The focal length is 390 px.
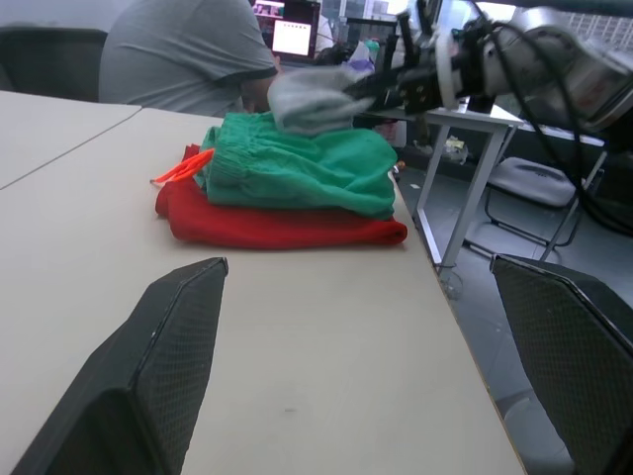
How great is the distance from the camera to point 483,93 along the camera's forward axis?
14.25 inches

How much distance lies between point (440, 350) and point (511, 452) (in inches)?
2.62

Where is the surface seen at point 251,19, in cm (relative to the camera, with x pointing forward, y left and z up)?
(88.9, 14.7, 49.6)

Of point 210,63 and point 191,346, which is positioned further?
point 210,63

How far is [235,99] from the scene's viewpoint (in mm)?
964

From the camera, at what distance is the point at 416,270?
315mm

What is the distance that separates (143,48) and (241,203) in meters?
0.689

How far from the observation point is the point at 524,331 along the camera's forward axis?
0.282ft

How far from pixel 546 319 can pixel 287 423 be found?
0.137 meters

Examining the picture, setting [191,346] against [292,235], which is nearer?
[191,346]

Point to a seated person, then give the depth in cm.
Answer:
(189, 54), 86.6 cm

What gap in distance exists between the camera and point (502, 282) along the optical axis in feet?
0.321

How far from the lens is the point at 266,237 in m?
0.315

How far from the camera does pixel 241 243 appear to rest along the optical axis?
0.310 meters

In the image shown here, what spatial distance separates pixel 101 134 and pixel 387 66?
39.1 centimetres

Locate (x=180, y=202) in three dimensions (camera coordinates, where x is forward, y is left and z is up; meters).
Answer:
(0.325, 0.113, 0.028)

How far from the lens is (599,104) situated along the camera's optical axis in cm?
33.2

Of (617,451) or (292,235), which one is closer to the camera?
(617,451)
